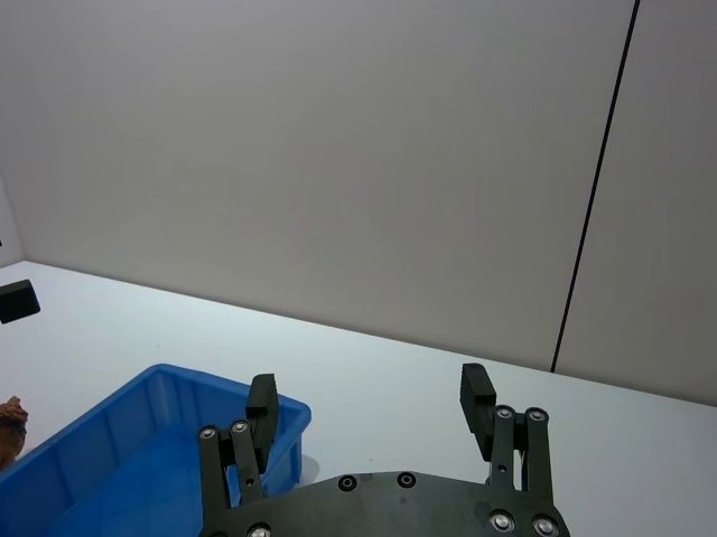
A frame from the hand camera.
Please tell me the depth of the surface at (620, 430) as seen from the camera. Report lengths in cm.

47.4 cm

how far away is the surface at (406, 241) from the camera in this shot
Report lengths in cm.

57.5 cm

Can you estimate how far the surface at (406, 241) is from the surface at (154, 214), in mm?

406 mm

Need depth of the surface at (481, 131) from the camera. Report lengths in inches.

19.5 in

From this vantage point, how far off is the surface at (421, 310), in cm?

60.5 cm

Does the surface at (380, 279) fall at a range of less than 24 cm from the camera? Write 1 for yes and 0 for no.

0

